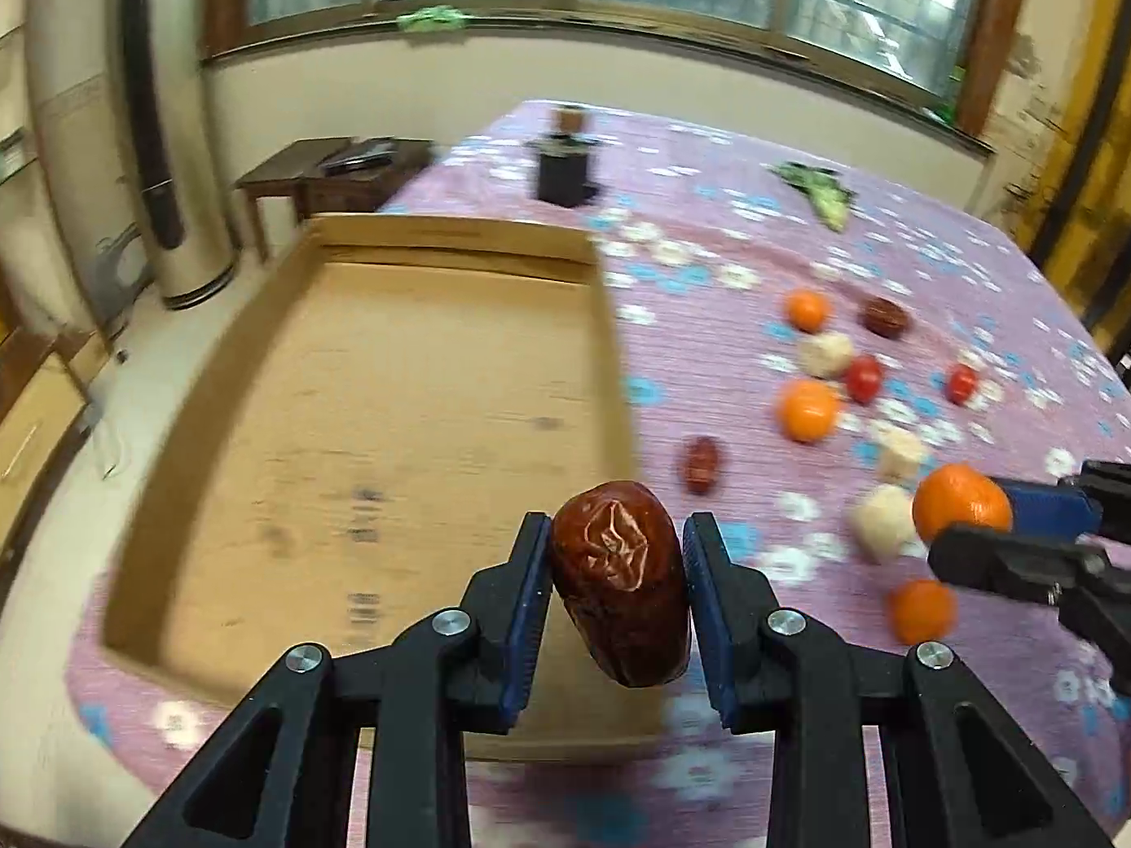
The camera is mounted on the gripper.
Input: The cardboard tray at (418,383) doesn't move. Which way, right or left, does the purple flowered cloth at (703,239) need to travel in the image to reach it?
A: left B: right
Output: A
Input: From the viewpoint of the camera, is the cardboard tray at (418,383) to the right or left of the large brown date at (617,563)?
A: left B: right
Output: A
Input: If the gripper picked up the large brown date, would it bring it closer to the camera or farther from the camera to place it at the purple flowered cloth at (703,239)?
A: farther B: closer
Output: A
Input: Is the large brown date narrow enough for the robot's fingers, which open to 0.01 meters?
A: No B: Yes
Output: A
